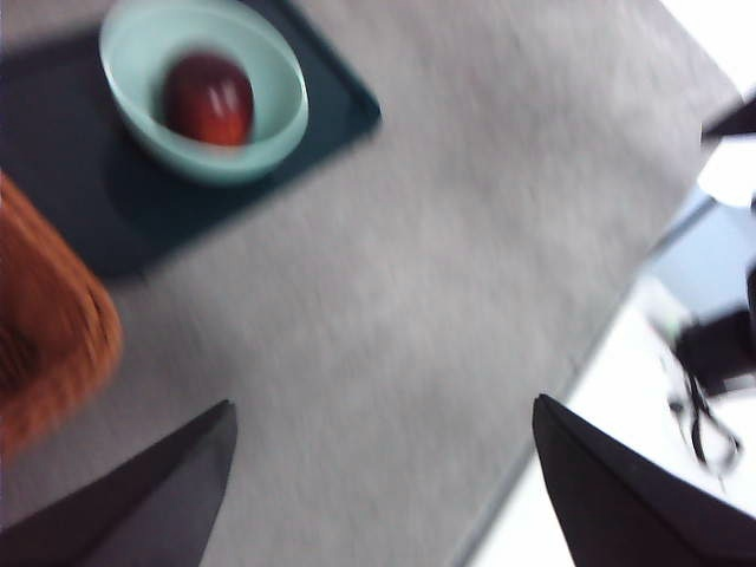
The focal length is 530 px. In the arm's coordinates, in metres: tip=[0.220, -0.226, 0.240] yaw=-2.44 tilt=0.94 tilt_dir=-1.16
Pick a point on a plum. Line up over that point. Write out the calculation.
Plum: at (209, 99)
Where the gripper would land: (247, 521)
Error right in the picture: about -0.063 m
Error up in the picture: about 0.234 m
Picture right, in the arm's axes = (cos(yaw), sin(yaw)) = (cos(-2.44), sin(-2.44)) = (-0.764, -0.645)
Picture up, in the arm's axes = (-sin(yaw), cos(yaw)) = (0.645, -0.764)
Move = error right * picture right + error up * picture up = -0.063 * (-0.764, -0.645) + 0.234 * (0.645, -0.764) = (0.199, -0.138) m
Target = tip + move = (0.220, -0.226) + (0.199, -0.138) = (0.419, -0.364) m
Distance to move = sqrt(0.199^2 + (-0.138)^2) = 0.242 m
Already lined up (within 0.02 m)? 0.242 >= 0.02, so no
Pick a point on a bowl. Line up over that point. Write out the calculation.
Bowl: at (279, 83)
Where the gripper would land: (247, 521)
Error right in the picture: about -0.021 m, ignoring height (the point only appears right of the landing spot because of the viewpoint)
Error up in the picture: about 0.283 m
Picture right, in the arm's axes = (cos(yaw), sin(yaw)) = (cos(-2.44), sin(-2.44)) = (-0.764, -0.645)
Picture up, in the arm's axes = (-sin(yaw), cos(yaw)) = (0.645, -0.764)
Move = error right * picture right + error up * picture up = -0.021 * (-0.764, -0.645) + 0.283 * (0.645, -0.764) = (0.199, -0.203) m
Target = tip + move = (0.220, -0.226) + (0.199, -0.203) = (0.419, -0.429) m
Distance to move = sqrt(0.199^2 + (-0.203)^2) = 0.284 m
Already lined up (within 0.02 m)? 0.284 >= 0.02, so no
